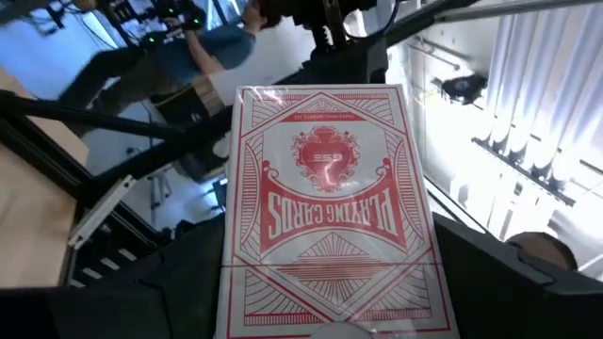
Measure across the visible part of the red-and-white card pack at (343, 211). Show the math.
Physical span: about 6.3 cm
Endpoints: (227, 211), (429, 211)
Span in the image = 429 - 227 = 202 px
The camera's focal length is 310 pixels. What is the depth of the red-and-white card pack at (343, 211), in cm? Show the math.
Depth = focal length * physical span / span in the image = 310 * 6.3 / 202 = 9.7 cm
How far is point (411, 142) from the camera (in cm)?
10.8
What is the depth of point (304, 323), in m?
0.080
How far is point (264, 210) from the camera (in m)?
0.094
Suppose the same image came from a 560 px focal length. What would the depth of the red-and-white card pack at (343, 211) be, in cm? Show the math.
Depth = focal length * physical span / span in the image = 560 * 6.3 / 202 = 17.5 cm
